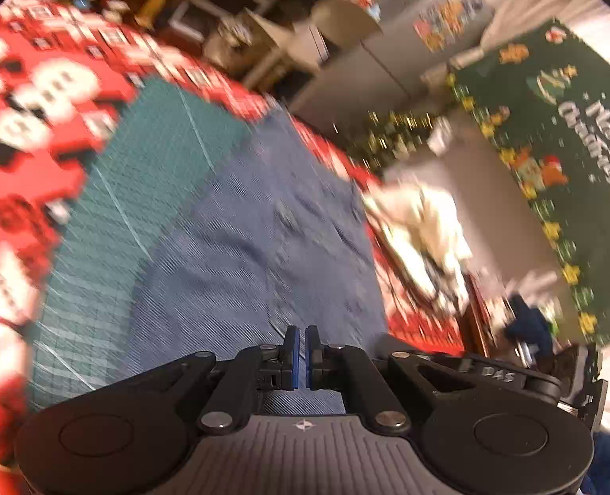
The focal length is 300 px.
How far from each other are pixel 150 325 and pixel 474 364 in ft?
0.651

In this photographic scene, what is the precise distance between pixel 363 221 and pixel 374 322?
0.119 m

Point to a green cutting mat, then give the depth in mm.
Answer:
(119,195), 164 mm

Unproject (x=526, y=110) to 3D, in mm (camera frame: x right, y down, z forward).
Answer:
(965, -622, 919)

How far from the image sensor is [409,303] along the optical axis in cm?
39.1

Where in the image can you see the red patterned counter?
(40, 155)

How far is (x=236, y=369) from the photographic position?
0.084 m

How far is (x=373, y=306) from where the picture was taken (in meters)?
0.280

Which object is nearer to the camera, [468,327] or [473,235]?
[468,327]

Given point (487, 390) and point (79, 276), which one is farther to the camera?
point (79, 276)

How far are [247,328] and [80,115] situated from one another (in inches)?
8.17

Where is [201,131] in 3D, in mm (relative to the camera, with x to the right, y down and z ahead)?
(-98, -112, 255)

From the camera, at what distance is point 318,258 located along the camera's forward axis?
243mm

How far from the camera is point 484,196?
3.849ft

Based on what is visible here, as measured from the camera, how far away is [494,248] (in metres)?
1.087

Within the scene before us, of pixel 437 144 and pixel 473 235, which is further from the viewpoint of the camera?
pixel 437 144

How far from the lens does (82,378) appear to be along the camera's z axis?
0.101 metres

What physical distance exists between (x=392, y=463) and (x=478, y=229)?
4.496 feet

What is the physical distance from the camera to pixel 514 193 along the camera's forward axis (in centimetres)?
103.6
